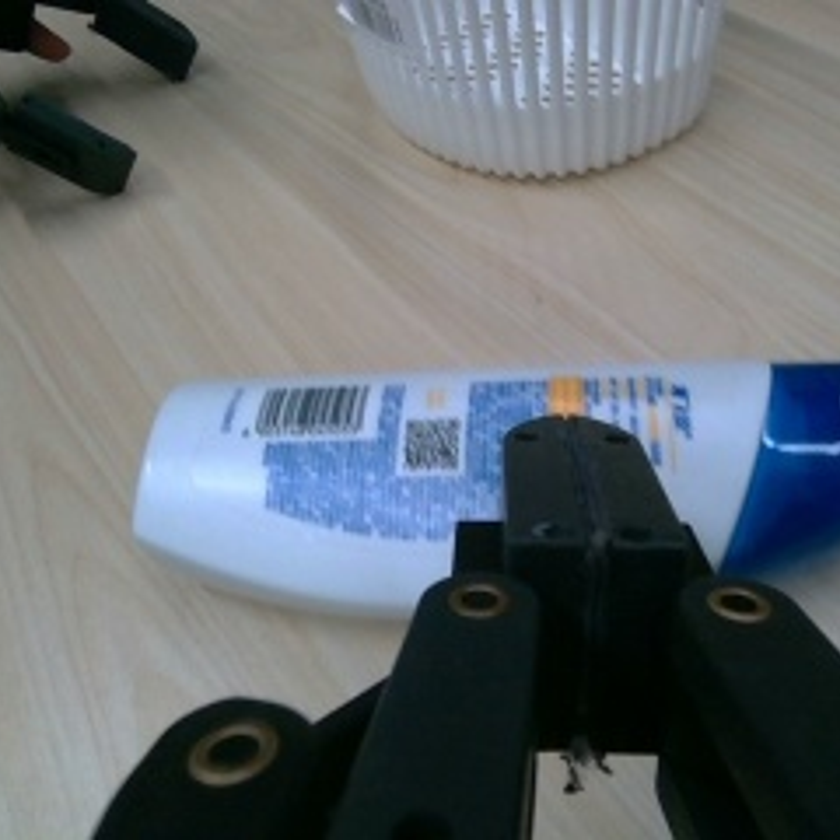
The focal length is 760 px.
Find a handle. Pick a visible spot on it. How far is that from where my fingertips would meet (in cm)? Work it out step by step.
Where the fingertips would meet: at (549, 464), depth ≈ 11.2 cm
Handle: at (544, 71), depth ≈ 23.9 cm
Ahead = object depth - fingertip depth = 23.9 - 11.2 = 12.7 cm
Right of the fingertips ≈ 0.9 cm
Down from the fingertips ≈ -11.6 cm
Total distance = √(ahead² + right² + down²) = √(12.7² + 0.9² + (-11.6)²) = 17.2 cm
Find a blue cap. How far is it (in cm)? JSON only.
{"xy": [824, 467], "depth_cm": 15.7}
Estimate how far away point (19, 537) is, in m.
0.212
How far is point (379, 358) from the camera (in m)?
0.235
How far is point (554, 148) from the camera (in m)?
0.261
